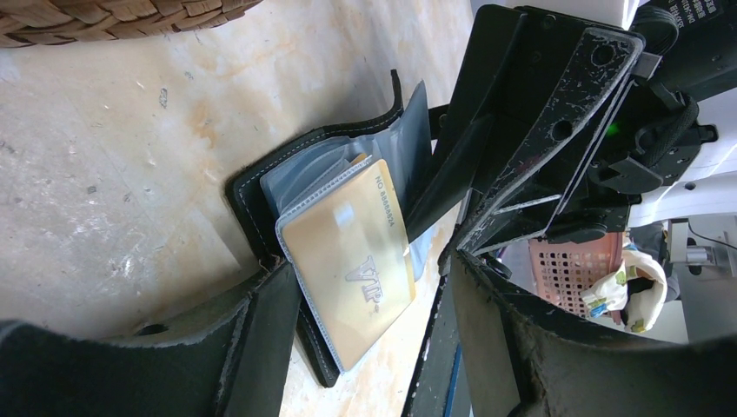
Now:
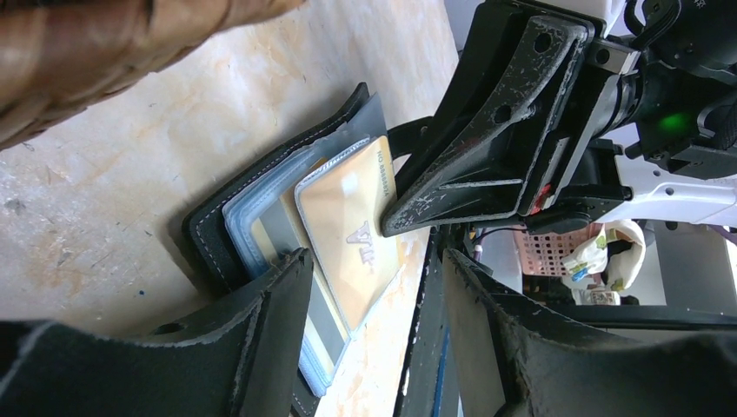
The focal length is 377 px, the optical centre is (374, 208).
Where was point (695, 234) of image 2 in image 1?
[720, 280]
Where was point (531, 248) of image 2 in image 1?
[549, 280]
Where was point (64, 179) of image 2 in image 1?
[215, 69]
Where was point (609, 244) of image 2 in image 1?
[629, 281]
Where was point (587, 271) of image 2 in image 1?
[607, 307]
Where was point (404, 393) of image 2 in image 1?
[425, 359]
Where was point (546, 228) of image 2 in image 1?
[564, 237]
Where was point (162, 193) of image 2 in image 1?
[267, 103]
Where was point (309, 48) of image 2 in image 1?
[370, 37]
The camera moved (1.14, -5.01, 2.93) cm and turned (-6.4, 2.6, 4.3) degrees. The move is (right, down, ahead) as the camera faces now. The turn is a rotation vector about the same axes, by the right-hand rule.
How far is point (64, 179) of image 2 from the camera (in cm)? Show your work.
Match in image 1: (215, 69)
Lens distortion: small
Corrected for the turn = (215, 69) rotated by (6.4, -2.6, -4.3) degrees = (174, 29)
Disparity in y = 29 - 179 = -150 px
Pixels from centre = 29 - 208 = -179 px
Depth = (focal length * move down - pixels from centre * move ahead) / disparity = (377 * (-5.01) - (-179) * 2.93) / (-150) = (-1888.77 - (-524.47)) / (-150) = -1364.3 / (-150) = 9.1 cm
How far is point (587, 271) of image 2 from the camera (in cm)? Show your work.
Match in image 1: (607, 307)
Lens distortion: small
Corrected for the turn = (607, 307) rotated by (6.4, -2.6, -4.3) degrees = (585, 245)
Disparity in y = 245 - 271 = -26 px
Pixels from centre = 245 - 208 = 37 px
Depth = (focal length * move down - pixels from centre * move ahead) / disparity = (377 * (-5.01) - 37 * 2.93) / (-26) = (-1888.77 - 108.41) / (-26) = -1997.18 / (-26) = 76.8 cm
